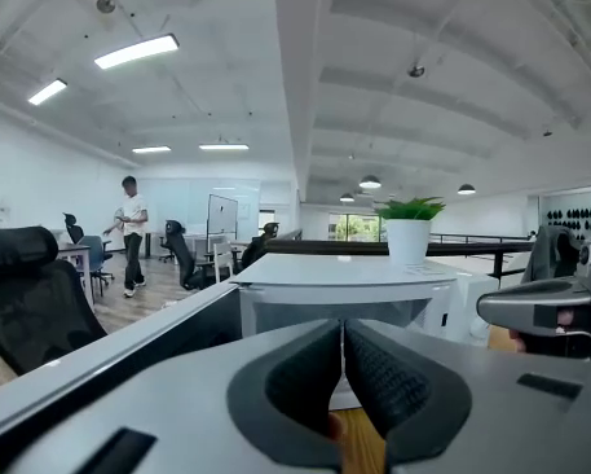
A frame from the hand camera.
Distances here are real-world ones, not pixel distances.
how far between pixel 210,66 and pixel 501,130 6.648 metres
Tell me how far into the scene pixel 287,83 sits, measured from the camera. 1.309 metres
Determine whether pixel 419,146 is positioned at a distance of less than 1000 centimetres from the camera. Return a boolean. True
